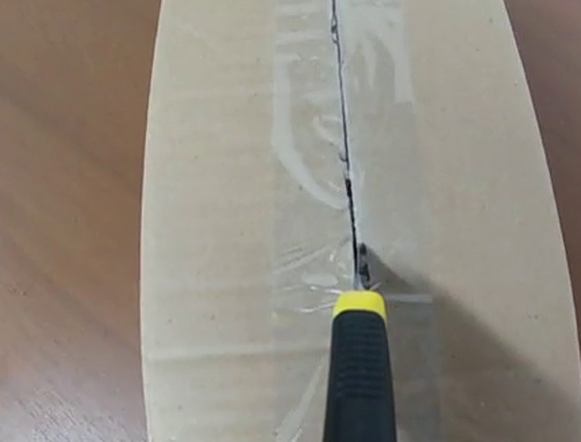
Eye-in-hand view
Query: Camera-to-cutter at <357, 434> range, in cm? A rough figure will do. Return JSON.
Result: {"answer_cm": 8}
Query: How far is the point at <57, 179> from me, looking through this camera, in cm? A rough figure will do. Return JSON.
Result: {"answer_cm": 36}
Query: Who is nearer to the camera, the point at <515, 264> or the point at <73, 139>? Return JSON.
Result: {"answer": "point at <515, 264>"}
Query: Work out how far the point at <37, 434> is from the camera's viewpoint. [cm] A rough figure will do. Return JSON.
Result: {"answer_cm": 31}
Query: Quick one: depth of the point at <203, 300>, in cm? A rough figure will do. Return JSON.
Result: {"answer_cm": 16}
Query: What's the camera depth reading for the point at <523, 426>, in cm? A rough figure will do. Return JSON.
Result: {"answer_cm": 14}
